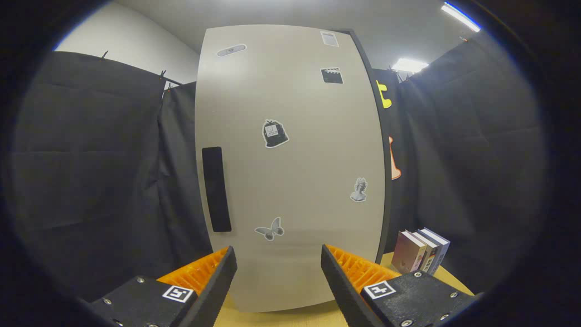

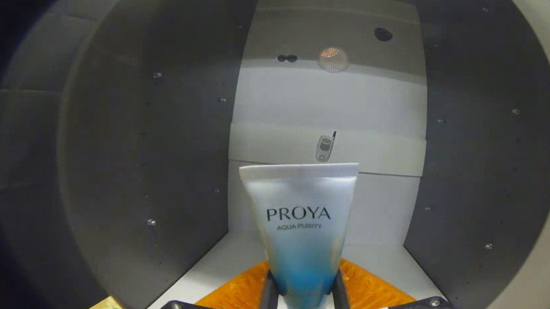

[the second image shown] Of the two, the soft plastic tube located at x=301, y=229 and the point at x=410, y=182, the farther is the point at x=410, y=182.
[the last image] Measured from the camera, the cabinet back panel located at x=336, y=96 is 0.341m away.
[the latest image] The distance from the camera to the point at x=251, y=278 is 0.110m.
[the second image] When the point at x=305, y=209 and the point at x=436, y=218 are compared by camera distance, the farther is the point at x=436, y=218.
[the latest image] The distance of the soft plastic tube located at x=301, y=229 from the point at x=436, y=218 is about 0.275m.
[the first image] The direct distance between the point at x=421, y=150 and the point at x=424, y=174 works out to 0.161m.
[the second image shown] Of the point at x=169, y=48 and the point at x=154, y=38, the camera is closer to the point at x=154, y=38.
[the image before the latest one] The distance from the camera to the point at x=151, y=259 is 0.662m.
